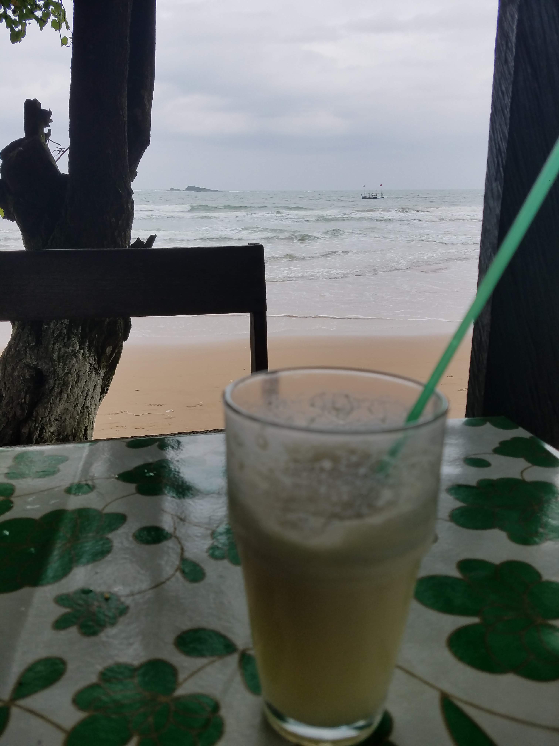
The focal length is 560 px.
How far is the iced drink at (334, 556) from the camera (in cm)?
24.5
